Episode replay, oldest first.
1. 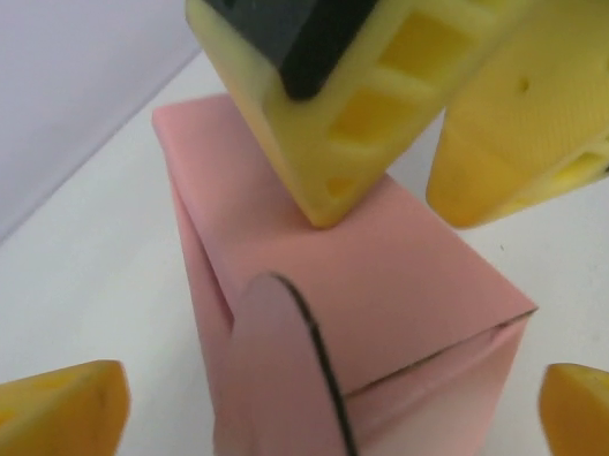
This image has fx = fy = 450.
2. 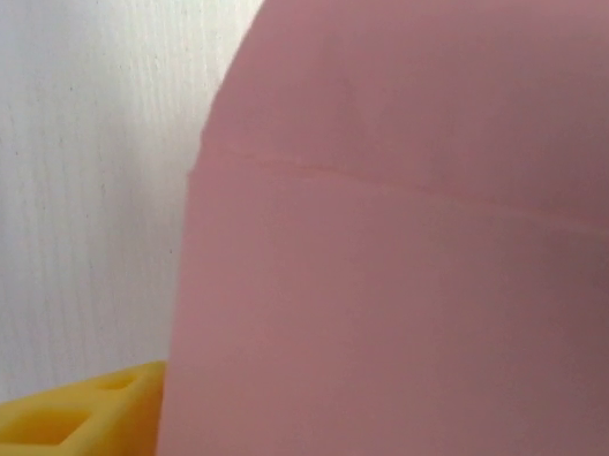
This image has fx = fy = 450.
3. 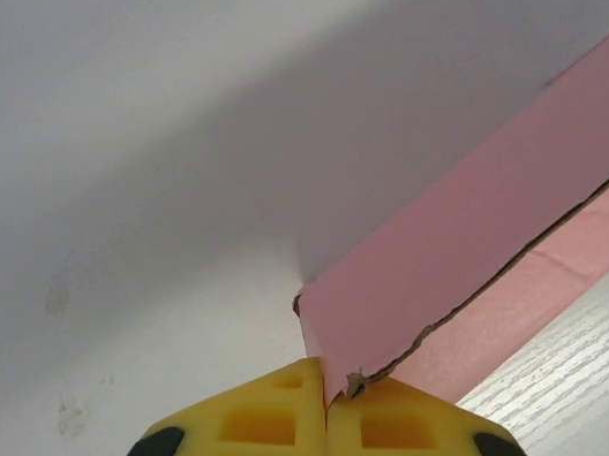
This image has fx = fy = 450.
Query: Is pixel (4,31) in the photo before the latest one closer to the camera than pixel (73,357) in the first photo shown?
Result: Yes
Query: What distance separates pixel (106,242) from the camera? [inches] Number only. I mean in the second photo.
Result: 5.7
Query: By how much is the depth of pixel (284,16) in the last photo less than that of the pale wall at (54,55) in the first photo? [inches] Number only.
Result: 9.2
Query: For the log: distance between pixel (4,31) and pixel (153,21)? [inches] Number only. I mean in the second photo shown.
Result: 1.7
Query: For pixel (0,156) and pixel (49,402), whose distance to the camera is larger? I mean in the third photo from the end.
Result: pixel (0,156)
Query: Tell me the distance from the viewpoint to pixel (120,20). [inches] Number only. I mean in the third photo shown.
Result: 8.4
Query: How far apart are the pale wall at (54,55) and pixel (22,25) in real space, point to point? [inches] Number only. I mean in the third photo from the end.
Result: 1.4
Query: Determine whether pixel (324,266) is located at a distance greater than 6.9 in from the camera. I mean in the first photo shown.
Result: No
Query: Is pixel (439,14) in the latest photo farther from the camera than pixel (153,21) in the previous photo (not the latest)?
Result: Yes
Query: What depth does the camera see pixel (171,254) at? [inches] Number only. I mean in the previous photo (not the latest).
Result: 5.8
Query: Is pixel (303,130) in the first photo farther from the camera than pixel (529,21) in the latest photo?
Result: No
